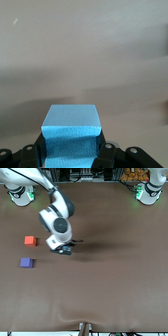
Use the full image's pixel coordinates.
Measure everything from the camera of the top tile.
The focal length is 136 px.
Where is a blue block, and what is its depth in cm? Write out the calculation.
Pixel: (71, 131)
Endpoints: (43, 136), (97, 136)
Apparent size = 97 - 43 = 54 px
Real size ~ 5.3 cm
Distance = focal length * real size / apparent size = 136 * 5.3 / 54 = 13.3 cm
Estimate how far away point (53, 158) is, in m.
0.136
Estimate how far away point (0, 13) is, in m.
0.224
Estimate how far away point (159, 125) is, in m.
0.320
